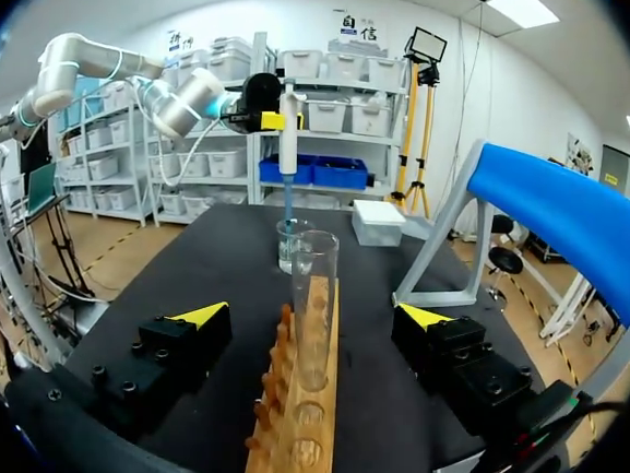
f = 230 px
**Relative to the camera, is the spot at pixel [237, 280] farther off than the spot at pixel [155, 158]?
A) Yes B) No**
B

**Range to the spot at pixel [388, 299]?
A) 0.09 m B) 0.18 m C) 0.36 m D) 0.73 m**
C

**For the spot at pixel [263, 165] and the spot at pixel [439, 278], whose distance to the camera is larger?
A) the spot at pixel [263, 165] B) the spot at pixel [439, 278]**
A

**Distance of the spot at pixel [329, 67] from the lens?
A) 4.91 m B) 1.40 m C) 2.62 m**
B

**Depth to the spot at pixel [201, 193], please.
A) 18.51 m B) 2.05 m C) 8.88 m D) 4.26 m**
B

**Could you tell me how far apart the spot at pixel [388, 299] and the spot at pixel [155, 158] really are?
A) 3.83 m B) 2.29 m C) 1.37 m D) 0.82 m**
B

